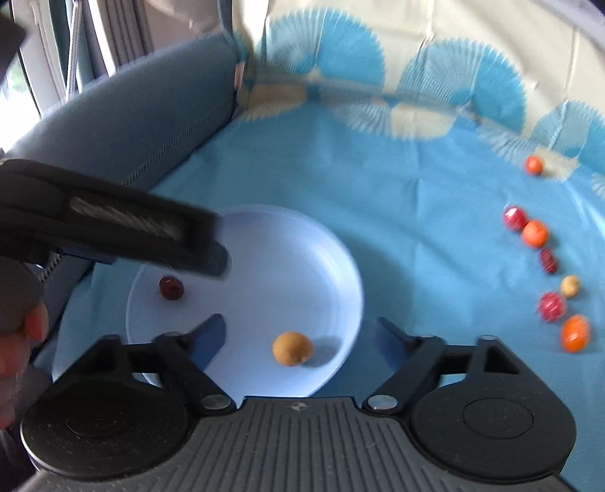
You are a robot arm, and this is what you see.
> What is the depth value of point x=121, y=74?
Close to 298 millimetres.
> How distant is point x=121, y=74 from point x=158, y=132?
Looks like 126 millimetres.
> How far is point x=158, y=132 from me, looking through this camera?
Maybe 339 millimetres.
